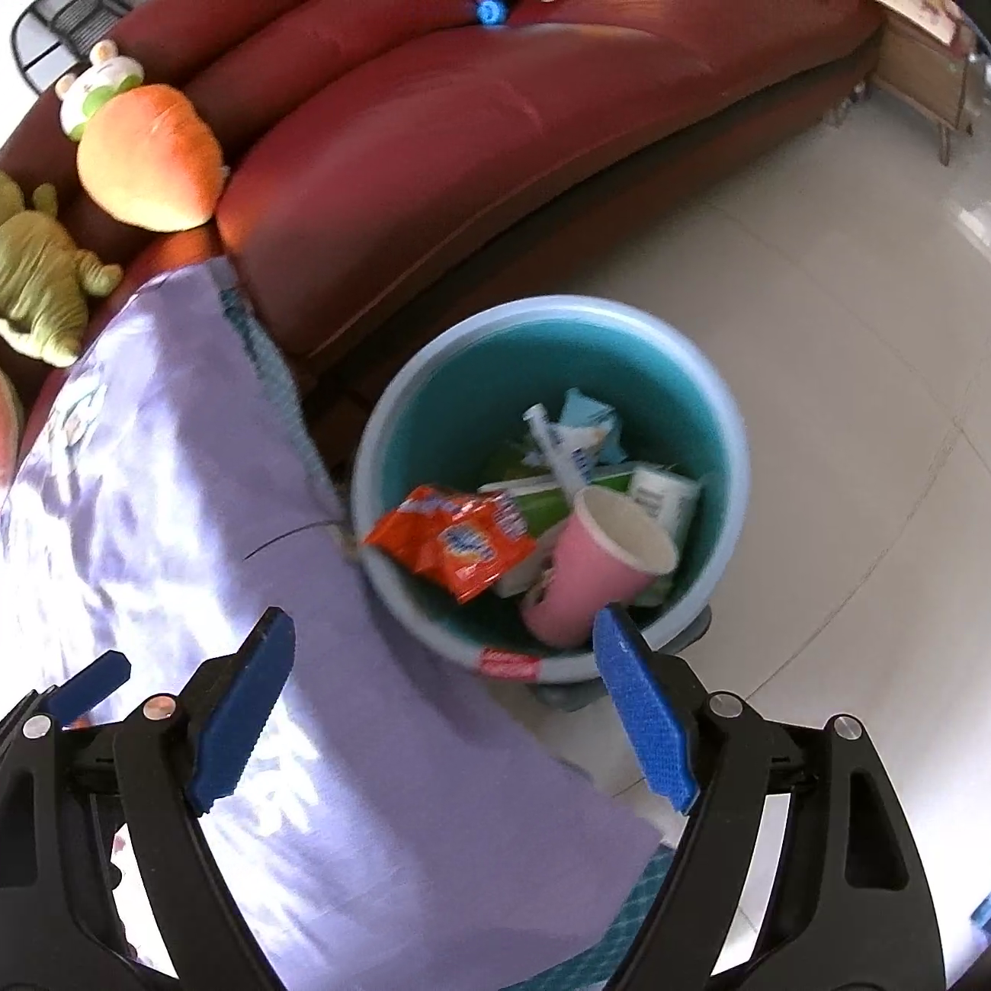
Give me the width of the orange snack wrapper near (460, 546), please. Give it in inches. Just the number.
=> 3.0
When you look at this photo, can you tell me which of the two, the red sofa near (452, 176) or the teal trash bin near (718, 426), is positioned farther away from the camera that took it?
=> red sofa
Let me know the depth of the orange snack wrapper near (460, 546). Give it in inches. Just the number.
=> 10.3
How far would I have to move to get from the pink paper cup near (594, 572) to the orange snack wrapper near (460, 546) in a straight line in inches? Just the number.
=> 3.0
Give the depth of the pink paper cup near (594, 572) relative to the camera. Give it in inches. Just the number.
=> 9.5
